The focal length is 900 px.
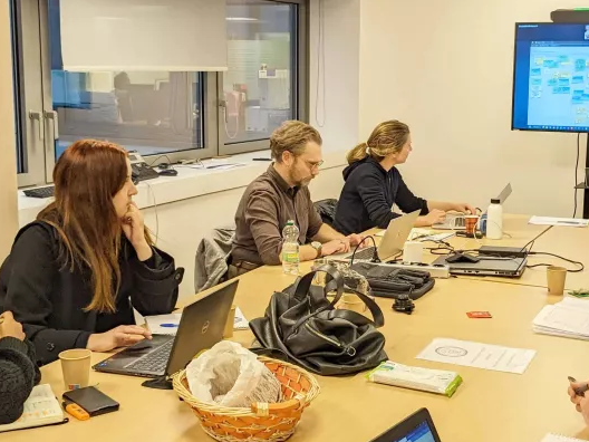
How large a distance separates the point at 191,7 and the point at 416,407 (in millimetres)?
4089

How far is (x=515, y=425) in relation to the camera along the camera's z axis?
220 cm

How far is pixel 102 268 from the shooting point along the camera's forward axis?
9.59 feet

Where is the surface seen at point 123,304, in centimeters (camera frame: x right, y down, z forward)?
(-57, 28, 313)

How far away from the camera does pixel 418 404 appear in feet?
7.67

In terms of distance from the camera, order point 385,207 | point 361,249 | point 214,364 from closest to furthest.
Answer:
1. point 214,364
2. point 361,249
3. point 385,207

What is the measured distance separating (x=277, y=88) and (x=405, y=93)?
1.05 metres

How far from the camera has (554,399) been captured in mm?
2368

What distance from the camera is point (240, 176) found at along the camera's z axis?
239 inches

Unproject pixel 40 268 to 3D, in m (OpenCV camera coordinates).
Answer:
(-0.76, 0.14, 2.82)

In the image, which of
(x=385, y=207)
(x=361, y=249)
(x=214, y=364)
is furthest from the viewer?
(x=385, y=207)

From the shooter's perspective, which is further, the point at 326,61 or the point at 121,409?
the point at 326,61

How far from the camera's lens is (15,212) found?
3778 mm

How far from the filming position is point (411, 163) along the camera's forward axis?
744 cm

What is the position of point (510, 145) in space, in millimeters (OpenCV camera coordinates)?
(1714, -598, 7040)

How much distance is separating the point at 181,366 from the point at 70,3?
314 centimetres

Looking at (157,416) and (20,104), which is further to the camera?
(20,104)

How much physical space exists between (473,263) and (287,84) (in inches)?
153

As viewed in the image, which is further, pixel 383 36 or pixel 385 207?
pixel 383 36

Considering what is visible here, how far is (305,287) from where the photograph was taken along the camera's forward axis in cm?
271

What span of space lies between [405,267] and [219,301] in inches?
54.2

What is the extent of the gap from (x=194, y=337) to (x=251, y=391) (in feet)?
1.37

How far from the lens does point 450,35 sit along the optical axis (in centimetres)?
713
